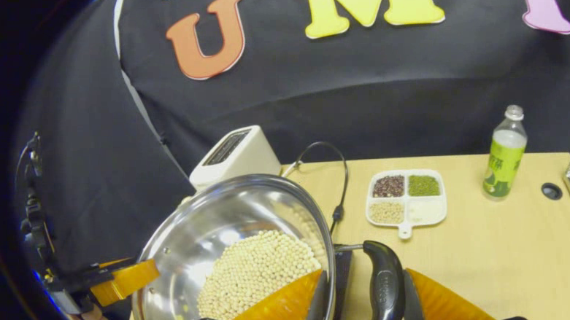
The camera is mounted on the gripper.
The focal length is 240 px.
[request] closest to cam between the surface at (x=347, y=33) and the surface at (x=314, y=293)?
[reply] The surface at (x=314, y=293)
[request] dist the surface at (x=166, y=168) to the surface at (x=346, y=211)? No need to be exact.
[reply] About 0.67 m
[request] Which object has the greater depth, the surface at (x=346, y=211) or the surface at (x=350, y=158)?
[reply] The surface at (x=350, y=158)
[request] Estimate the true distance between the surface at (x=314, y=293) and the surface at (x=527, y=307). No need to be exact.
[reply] About 0.35 m
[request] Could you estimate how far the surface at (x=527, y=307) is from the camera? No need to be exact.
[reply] About 0.12 m
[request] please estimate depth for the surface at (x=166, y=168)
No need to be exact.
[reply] About 0.80 m
